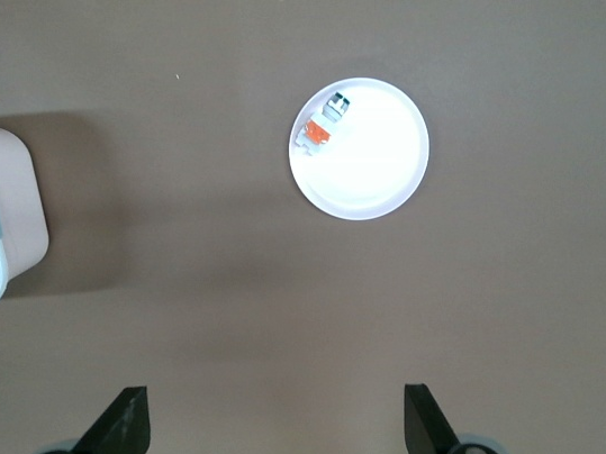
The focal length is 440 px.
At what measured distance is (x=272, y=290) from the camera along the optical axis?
637 mm

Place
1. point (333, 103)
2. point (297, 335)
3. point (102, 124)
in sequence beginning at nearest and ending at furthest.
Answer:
point (333, 103) → point (102, 124) → point (297, 335)

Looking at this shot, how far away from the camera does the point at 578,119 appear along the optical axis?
0.577 m

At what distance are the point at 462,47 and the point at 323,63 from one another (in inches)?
7.14

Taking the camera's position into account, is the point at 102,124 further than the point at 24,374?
No

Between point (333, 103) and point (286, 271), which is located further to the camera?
point (286, 271)

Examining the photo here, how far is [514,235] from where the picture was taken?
2.003 feet

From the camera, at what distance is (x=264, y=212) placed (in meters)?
0.614

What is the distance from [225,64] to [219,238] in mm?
236

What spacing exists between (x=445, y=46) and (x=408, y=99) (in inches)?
3.25

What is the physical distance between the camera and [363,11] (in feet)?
1.832

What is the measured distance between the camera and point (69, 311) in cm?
65.3

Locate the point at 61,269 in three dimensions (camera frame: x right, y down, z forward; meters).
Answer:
(-0.357, 0.062, 0.639)

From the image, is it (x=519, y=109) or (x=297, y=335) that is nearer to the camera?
(x=519, y=109)

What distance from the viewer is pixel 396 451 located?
686mm

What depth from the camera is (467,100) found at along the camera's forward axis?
0.577 m

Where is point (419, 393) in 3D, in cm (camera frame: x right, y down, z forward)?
(3.7, 5.3, 13.6)

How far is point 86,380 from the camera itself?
675mm

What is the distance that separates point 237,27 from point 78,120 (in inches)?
9.92

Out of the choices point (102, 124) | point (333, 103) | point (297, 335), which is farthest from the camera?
point (297, 335)

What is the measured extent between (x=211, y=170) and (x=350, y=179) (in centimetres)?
19.1

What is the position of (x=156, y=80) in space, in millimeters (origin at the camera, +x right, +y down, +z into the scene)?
(-195, -196, 582)

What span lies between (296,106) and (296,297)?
0.886 ft
